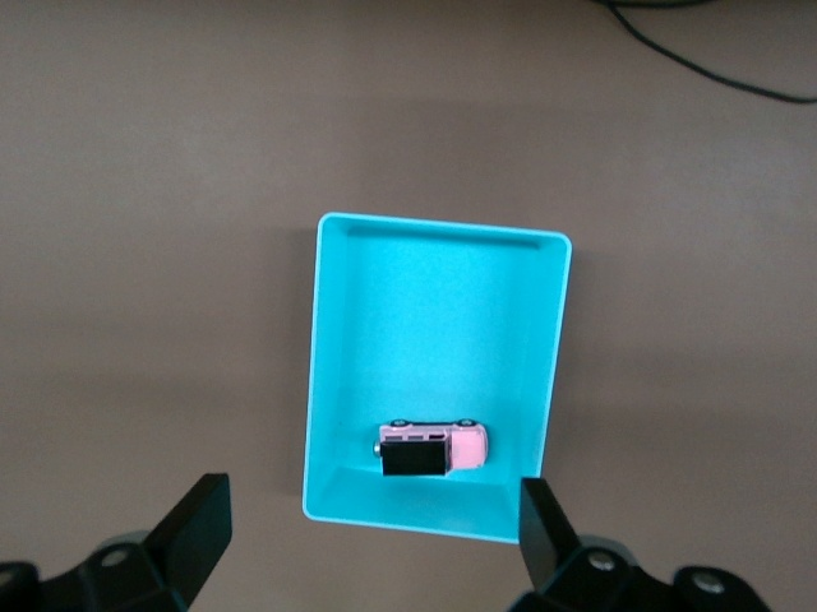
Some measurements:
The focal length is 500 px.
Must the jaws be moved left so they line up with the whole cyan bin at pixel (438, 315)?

No

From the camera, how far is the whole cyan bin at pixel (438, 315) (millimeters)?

575 mm

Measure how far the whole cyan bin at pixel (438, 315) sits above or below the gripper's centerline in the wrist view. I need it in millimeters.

Up by 3 mm

